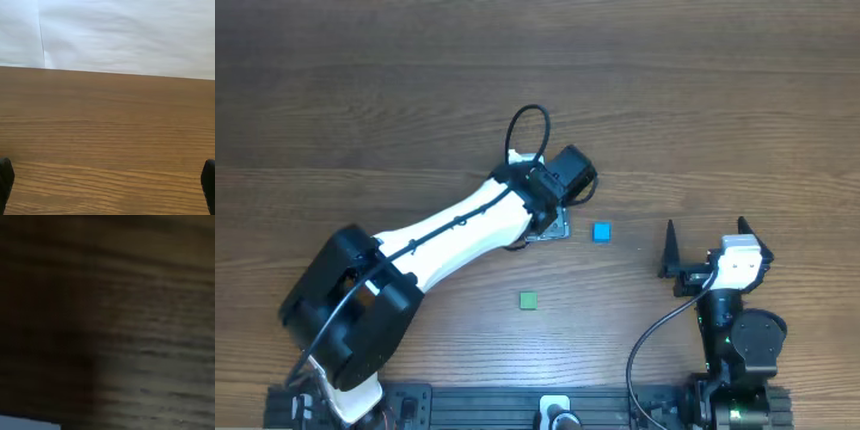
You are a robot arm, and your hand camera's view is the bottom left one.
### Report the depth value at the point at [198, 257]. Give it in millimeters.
About 131 millimeters

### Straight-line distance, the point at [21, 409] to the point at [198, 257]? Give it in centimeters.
About 6.7 centimeters

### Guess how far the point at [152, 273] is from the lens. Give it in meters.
About 0.129 meters

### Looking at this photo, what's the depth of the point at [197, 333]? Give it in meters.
About 0.135 meters

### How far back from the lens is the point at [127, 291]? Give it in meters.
About 0.128 meters

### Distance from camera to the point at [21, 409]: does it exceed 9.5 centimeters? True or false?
True

